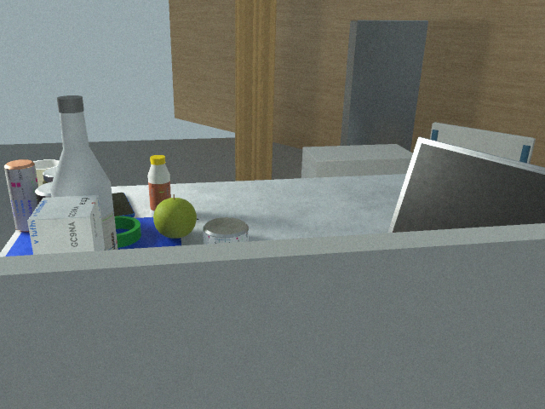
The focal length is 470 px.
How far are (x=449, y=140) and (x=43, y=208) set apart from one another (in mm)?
1976

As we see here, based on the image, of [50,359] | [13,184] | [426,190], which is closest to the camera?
[50,359]

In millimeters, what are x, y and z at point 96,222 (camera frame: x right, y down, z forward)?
(-207, 22, 546)

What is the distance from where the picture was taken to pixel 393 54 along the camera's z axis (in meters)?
2.777

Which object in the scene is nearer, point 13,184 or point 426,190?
point 426,190

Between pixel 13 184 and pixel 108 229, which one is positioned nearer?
pixel 108 229

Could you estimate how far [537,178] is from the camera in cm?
66.2

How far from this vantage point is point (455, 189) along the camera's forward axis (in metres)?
0.753

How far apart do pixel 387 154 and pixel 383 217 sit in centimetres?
149.7

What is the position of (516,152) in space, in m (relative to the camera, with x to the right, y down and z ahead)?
(0.995, -0.214, 2.000)

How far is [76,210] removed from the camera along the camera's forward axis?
523mm

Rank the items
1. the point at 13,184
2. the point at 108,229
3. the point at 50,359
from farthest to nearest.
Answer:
the point at 13,184 → the point at 108,229 → the point at 50,359

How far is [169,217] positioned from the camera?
853 mm

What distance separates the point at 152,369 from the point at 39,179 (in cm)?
81.7

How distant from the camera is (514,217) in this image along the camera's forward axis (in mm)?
681

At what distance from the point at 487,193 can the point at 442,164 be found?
8.8 centimetres

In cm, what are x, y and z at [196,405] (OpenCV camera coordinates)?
(-4.5, 11.7, 27.5)

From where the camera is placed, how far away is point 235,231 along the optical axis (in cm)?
85.2

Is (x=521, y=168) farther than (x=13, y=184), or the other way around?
(x=13, y=184)

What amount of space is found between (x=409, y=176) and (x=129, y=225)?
0.529 meters

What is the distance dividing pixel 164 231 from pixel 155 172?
0.488ft

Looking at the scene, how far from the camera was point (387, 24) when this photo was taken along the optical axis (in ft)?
8.876

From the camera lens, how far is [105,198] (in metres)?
0.606
